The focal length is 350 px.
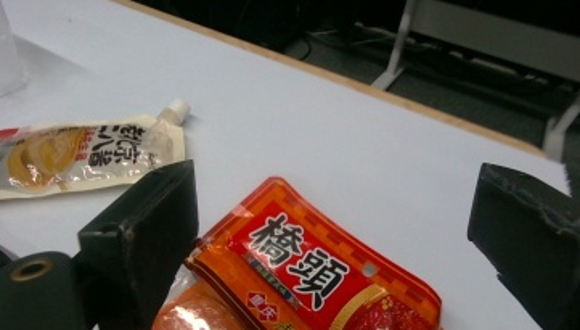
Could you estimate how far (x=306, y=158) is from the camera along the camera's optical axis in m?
0.31

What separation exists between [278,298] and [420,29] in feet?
5.30

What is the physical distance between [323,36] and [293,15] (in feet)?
0.92

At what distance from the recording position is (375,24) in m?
1.87

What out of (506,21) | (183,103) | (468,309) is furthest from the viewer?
(506,21)

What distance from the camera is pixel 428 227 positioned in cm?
26.3

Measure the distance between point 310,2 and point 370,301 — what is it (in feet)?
6.22

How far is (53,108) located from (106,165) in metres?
0.13

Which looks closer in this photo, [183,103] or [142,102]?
[183,103]

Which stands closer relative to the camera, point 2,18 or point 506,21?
point 2,18

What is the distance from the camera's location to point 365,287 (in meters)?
0.20

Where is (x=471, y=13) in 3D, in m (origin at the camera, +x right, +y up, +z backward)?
(0.747, 0.622, -1.411)

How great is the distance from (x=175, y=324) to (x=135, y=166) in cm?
12.8

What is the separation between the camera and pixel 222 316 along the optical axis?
0.19 metres

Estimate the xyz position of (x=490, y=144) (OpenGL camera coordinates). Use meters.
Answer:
(0.201, 0.021, -0.343)

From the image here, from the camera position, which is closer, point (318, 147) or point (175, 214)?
point (175, 214)

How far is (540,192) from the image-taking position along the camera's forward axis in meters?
0.07

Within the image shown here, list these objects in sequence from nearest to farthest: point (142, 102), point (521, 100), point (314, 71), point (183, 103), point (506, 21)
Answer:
point (183, 103) < point (142, 102) < point (314, 71) < point (506, 21) < point (521, 100)

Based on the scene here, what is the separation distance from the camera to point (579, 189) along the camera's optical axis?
1.22m

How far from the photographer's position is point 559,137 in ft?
4.54

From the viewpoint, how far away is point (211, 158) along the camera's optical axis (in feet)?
0.99

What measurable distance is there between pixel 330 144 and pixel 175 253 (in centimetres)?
25.8

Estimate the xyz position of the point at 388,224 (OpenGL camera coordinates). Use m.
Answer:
(0.074, -0.045, -0.263)
